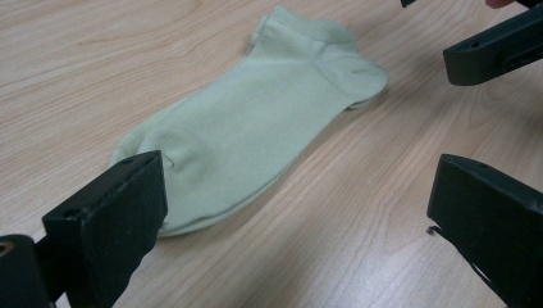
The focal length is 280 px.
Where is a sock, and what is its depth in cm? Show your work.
Location: (232, 134)
Edge pixels: (213, 83), (284, 167)
Size in pixels = sqrt((284 - 213)**2 + (167 - 83)**2) = 110 px
Physical size ~ 6.7 cm
Distance = focal length * physical size / size in pixels = 280 * 6.7 / 110 = 17.1 cm
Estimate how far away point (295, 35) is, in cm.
19.2
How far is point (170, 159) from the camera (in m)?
0.129
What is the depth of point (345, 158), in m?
0.172
